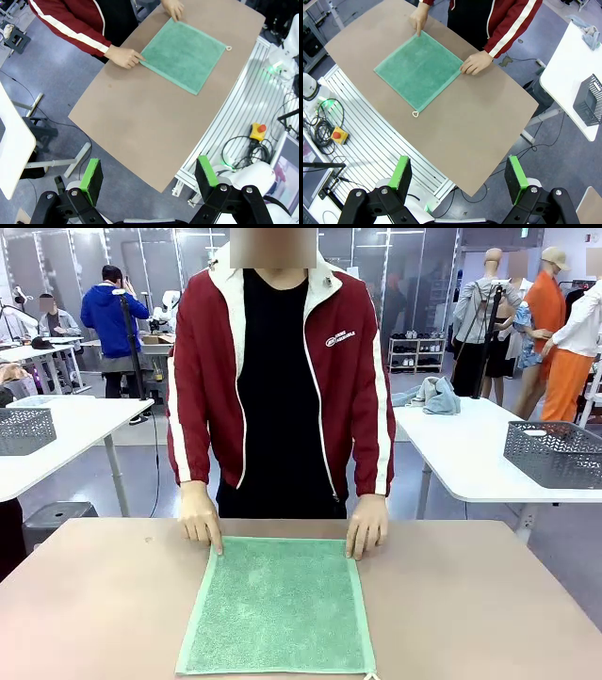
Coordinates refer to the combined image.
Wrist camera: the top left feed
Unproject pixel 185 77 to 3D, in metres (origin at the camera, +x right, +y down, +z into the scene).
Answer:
(0.169, -0.171, 0.769)

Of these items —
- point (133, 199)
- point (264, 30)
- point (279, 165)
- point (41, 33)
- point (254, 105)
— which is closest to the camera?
point (279, 165)

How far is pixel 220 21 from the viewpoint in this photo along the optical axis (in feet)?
2.640

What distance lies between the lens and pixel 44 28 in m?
2.208

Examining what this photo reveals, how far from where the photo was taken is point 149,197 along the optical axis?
5.076ft

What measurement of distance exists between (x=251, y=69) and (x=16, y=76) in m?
3.053

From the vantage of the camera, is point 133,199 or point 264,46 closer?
point 264,46

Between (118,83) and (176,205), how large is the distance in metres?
1.326

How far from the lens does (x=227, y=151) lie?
2.648ft

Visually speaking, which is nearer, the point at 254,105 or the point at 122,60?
the point at 122,60

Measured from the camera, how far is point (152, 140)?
0.736 meters

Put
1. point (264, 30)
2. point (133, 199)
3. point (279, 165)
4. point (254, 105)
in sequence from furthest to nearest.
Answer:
1. point (264, 30)
2. point (133, 199)
3. point (254, 105)
4. point (279, 165)

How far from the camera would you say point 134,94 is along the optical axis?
31.08 inches

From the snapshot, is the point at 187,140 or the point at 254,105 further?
the point at 254,105

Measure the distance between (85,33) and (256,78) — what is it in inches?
37.19

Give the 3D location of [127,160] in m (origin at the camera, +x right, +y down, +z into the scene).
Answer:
(-0.097, 0.205, 0.735)

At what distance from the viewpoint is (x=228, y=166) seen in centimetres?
74.7

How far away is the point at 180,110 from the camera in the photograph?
743 mm

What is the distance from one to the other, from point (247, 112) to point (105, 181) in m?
1.455

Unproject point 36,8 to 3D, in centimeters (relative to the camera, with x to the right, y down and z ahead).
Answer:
(-44.8, -42.4, 47.1)

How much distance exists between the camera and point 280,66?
2.534 ft

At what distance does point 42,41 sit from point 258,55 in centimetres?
280.8

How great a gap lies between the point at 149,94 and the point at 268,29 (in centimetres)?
207.4
